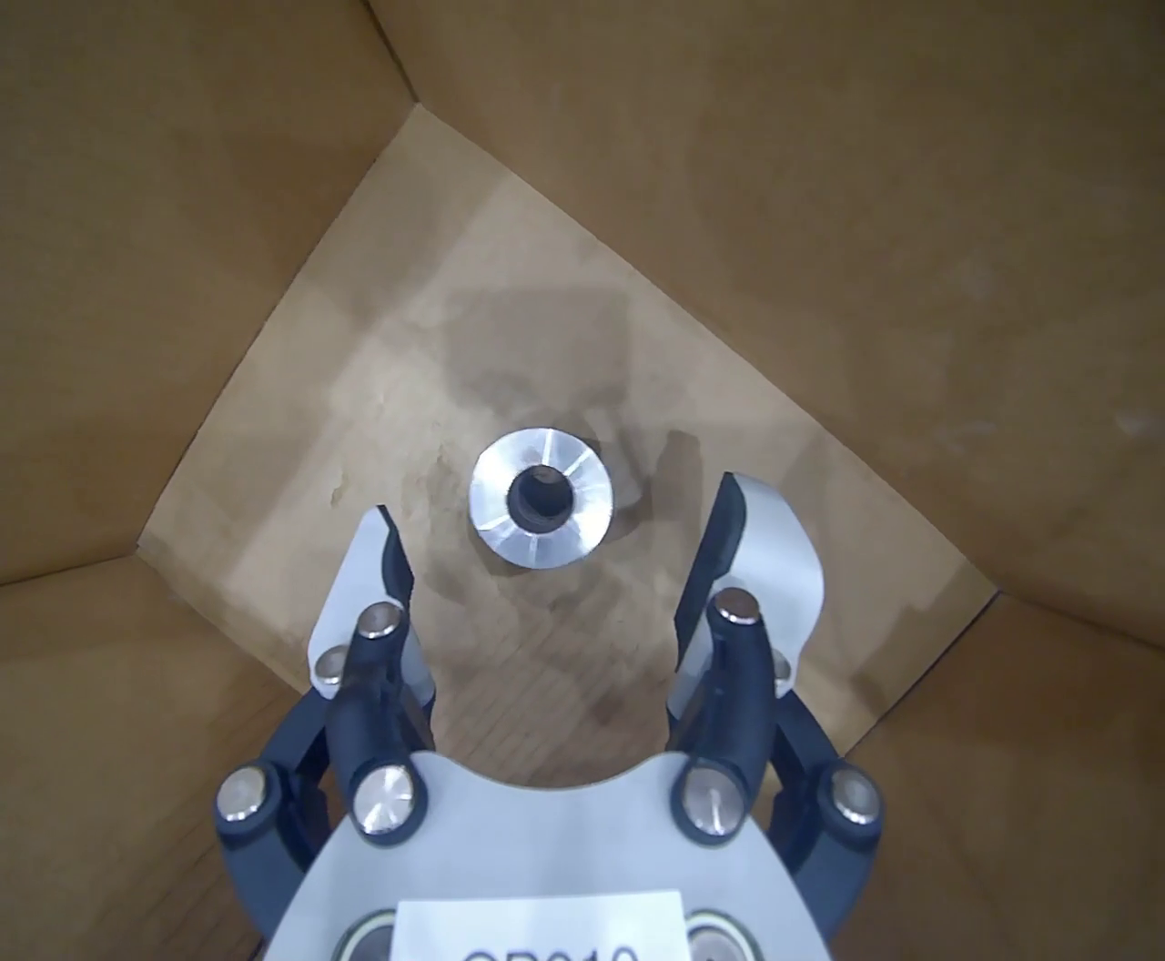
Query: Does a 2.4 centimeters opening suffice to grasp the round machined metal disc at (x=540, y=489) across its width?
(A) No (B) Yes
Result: (A)
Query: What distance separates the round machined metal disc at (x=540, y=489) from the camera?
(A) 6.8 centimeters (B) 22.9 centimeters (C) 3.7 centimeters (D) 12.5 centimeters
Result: (D)
